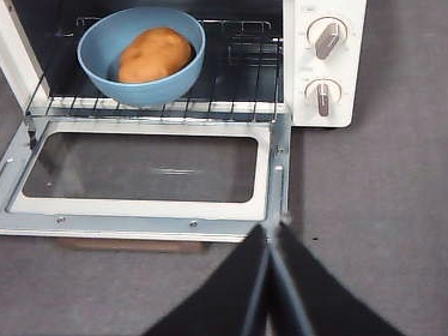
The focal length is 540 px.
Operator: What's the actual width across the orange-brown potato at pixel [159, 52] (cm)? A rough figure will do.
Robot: 7 cm
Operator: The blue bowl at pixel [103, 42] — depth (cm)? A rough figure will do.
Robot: 56 cm
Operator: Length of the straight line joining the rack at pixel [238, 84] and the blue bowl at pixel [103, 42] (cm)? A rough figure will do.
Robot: 15 cm
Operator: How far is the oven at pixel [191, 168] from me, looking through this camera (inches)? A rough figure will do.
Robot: 23 in
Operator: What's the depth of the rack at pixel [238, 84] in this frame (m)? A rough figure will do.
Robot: 0.60 m
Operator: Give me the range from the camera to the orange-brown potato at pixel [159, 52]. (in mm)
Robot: 534 mm
